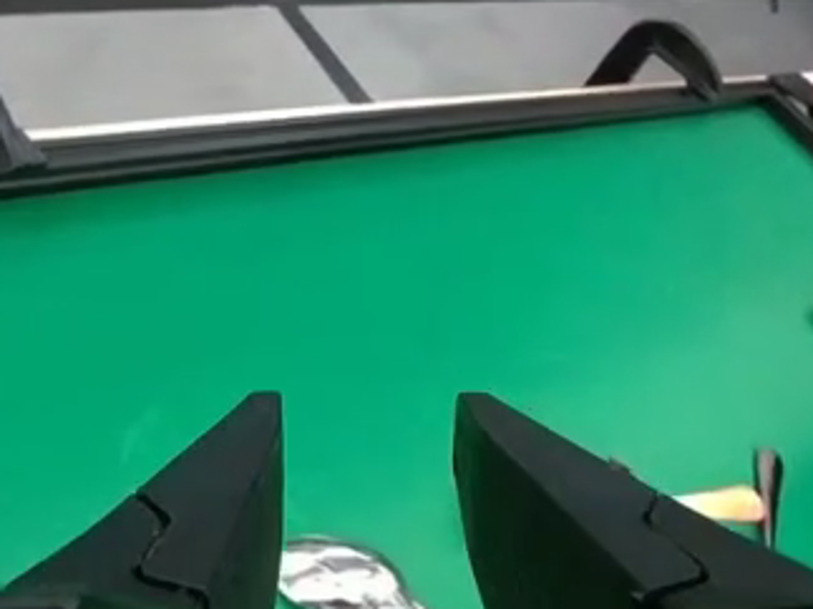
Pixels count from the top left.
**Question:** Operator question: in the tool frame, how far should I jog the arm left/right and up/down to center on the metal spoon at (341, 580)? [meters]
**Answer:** 0.01 meters right, 0.16 meters down

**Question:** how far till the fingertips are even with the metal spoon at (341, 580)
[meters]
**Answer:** approx. 0.16 meters

